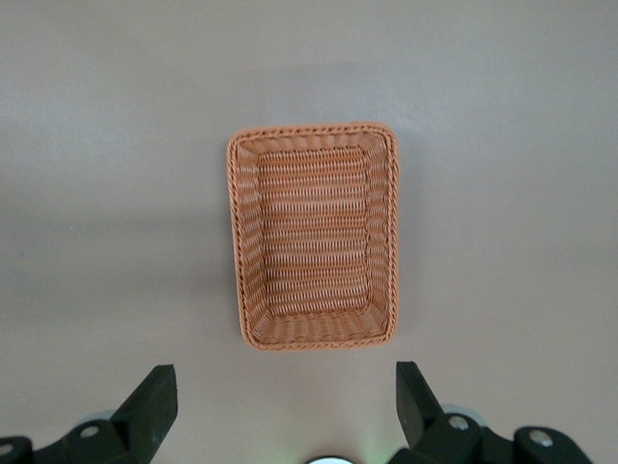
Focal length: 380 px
Estimate how far point [329, 268] lies from point [374, 294] in the physical scene.
9 centimeters
Estimate how far point [137, 393] lies from point [238, 153] in the physical scene.
45 centimeters
Estimate how far point [138, 334] lies from point [149, 318] in the physical scene.
4 centimeters
Compare the depth of point [374, 294] and point [137, 393]. Which is farther?
point [374, 294]
How much distance separates the camera from point [305, 405]?
67 centimeters
